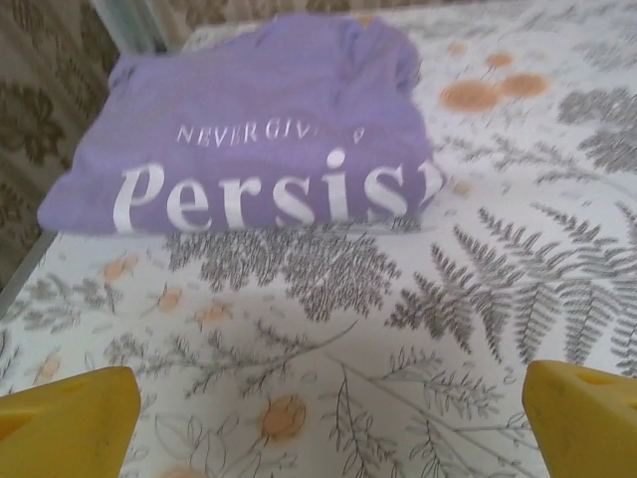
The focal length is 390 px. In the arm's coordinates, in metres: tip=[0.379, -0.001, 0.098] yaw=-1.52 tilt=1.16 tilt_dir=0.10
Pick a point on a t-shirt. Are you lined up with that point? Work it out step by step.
T-shirt: pixel (260, 149)
Going straight down, the gripper lands at: (355, 454)
Gap right in the image ≈ -0.043 m
Gap up in the image ≈ 0.147 m
Image right, in the arm's axes = (cos(yaw), sin(yaw)) = (cos(-1.52), sin(-1.52)) = (0.051, -0.999)
Image up, in the arm's axes = (-sin(yaw), cos(yaw)) = (0.999, 0.051)
Move = gap right × image right + gap up × image up = -0.043 × (0.051, -0.999) + 0.147 × (0.999, 0.051) = (0.145, 0.050) m
Goal = tip + move = (0.379, -0.001) + (0.145, 0.050) = (0.524, 0.049) m
Length of the move = √(0.145² + 0.050²) = 0.153 m
Lined up (within 0.02 m)? 0.153 ≥ 0.02, so no
